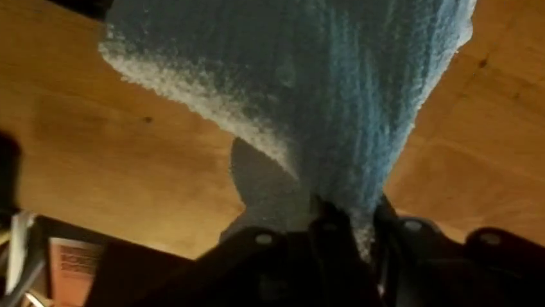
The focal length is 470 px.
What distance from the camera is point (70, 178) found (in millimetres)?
432

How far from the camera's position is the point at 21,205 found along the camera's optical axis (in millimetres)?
453

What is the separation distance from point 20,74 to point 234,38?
1.002 feet

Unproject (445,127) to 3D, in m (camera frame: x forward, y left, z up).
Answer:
(0.393, -0.143, 0.022)

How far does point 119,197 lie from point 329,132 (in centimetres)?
34.8

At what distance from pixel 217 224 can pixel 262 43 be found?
343mm

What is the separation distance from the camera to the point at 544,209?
441 mm

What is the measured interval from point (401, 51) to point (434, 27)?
0.039 feet

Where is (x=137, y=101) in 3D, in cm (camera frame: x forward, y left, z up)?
(38.4, 11.1, 4.3)

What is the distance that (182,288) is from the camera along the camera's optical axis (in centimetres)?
10.1

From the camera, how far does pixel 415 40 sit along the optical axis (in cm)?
14.2

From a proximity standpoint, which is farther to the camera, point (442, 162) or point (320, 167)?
point (442, 162)

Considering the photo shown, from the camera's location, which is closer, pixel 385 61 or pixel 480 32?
pixel 385 61

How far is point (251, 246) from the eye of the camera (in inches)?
4.60

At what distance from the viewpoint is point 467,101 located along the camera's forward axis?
380 mm

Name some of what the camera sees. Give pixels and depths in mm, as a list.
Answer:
- orange-red rectangular panel [74,271]: 996 mm

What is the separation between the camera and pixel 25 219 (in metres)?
1.447

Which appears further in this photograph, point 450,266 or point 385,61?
point 385,61
